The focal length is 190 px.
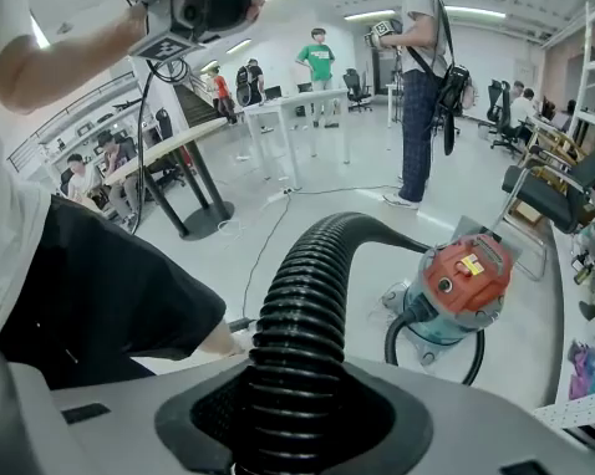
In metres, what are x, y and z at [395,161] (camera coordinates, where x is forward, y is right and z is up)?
(1.994, 1.117, 0.902)

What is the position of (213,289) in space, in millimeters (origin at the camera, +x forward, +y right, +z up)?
(1059, -516, -309)

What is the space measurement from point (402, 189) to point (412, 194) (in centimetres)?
9.0

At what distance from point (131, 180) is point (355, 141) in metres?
3.13

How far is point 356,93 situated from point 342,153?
3743 millimetres

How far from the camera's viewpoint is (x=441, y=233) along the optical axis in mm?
1109

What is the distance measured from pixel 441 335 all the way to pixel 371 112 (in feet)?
18.18

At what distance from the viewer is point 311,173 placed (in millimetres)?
1999

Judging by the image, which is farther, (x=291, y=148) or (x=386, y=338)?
(x=291, y=148)

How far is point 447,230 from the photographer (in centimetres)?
111.5

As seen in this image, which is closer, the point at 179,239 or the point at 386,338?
the point at 386,338

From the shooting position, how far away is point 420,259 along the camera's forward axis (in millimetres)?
985

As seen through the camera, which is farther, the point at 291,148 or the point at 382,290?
the point at 291,148

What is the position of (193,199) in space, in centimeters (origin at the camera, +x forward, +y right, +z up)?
(214.0, -126.8, 48.9)

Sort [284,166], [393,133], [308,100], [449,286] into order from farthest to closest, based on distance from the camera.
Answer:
1. [393,133]
2. [284,166]
3. [308,100]
4. [449,286]

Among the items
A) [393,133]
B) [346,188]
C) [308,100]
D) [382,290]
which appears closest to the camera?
[382,290]

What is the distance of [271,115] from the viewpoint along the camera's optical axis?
5.06 meters

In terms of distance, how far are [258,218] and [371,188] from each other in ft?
3.33

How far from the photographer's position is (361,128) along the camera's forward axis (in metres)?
3.22

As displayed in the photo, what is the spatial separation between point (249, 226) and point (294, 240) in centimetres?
42.4

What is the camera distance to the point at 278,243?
1266mm

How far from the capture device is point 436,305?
0.47 m

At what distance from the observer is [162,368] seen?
0.76 meters
